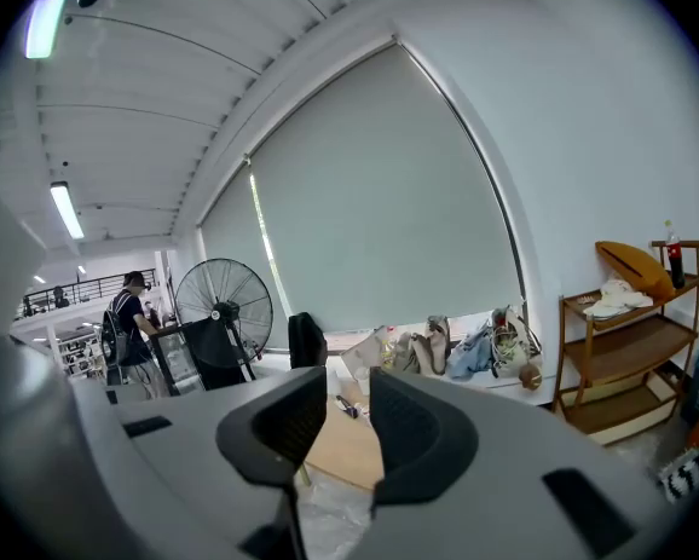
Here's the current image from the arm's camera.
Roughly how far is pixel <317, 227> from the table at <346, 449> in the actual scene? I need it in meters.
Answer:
1.29 metres
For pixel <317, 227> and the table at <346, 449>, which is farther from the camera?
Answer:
pixel <317, 227>
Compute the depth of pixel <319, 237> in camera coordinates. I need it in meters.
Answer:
1.32 metres
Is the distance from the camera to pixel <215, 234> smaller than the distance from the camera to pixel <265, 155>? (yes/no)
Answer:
no
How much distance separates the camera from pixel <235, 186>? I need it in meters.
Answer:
1.82 metres
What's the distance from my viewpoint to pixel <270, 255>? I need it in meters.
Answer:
1.65 metres
